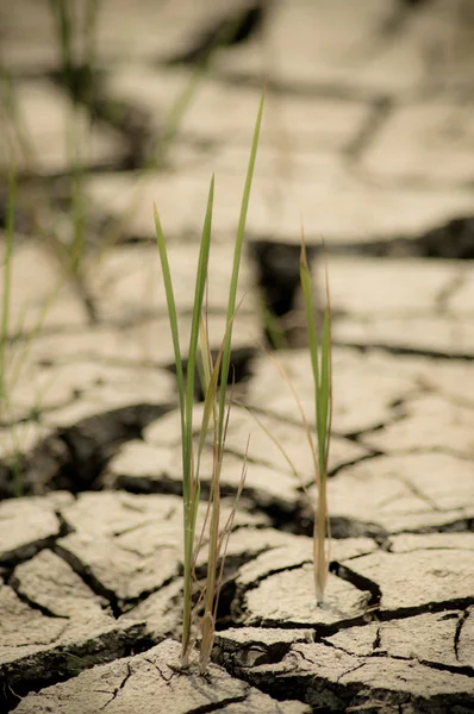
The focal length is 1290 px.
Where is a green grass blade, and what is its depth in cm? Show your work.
Location: (236, 270)
Opposite edges: (219, 449), (262, 94)
Span in the image = √((262 − 219)² + (449 − 94)²) = 358 px
Real span ≈ 12.3 cm
Depth = focal length × real span / span in the image = 1290 × 12.3 / 358 = 44.3 cm
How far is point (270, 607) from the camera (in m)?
0.505
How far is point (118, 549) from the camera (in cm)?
55.1
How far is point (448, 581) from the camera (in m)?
0.505
